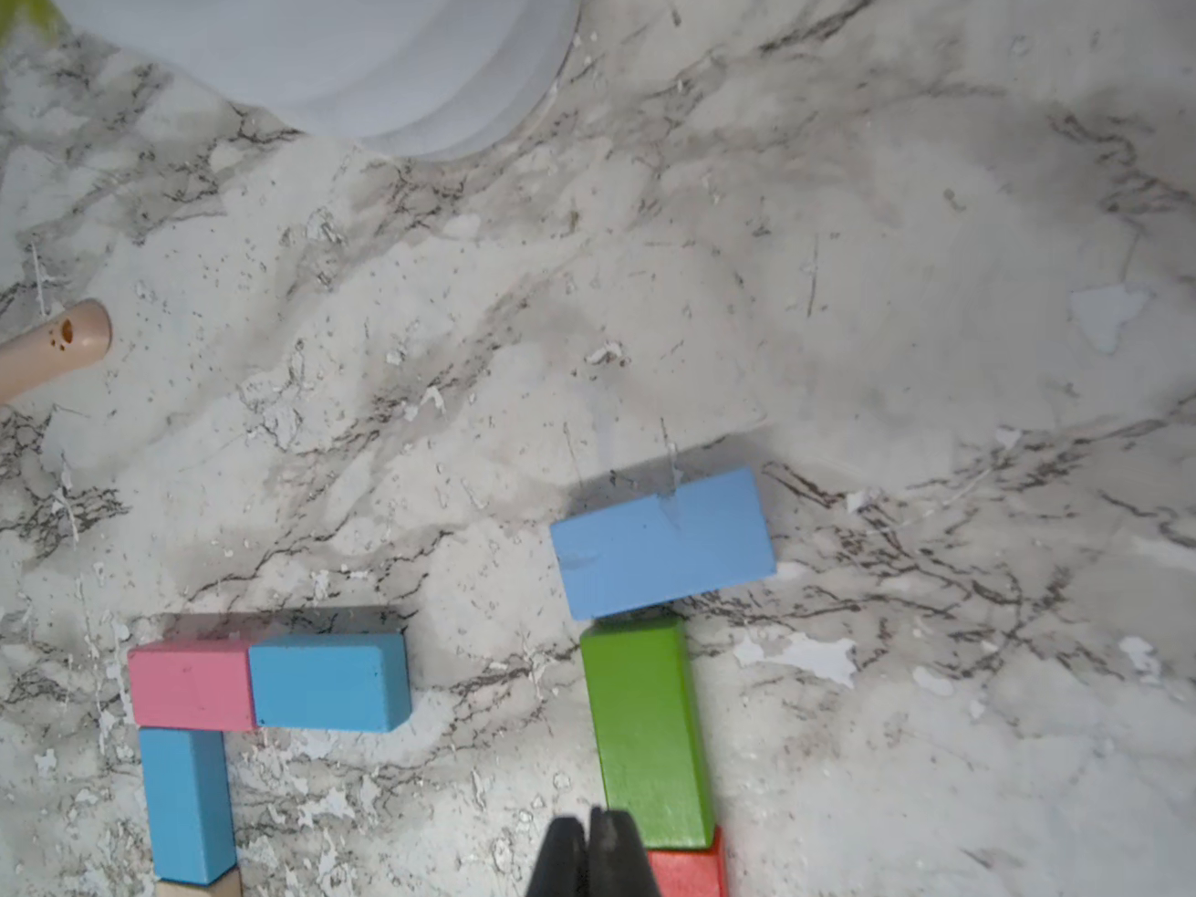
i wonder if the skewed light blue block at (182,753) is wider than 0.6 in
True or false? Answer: True
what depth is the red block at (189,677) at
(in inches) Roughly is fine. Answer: 9 in
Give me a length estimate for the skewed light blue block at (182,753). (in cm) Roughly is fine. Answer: 6 cm
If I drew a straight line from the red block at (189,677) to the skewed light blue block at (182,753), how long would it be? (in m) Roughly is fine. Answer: 0.03 m
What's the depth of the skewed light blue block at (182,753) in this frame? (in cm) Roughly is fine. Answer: 24 cm
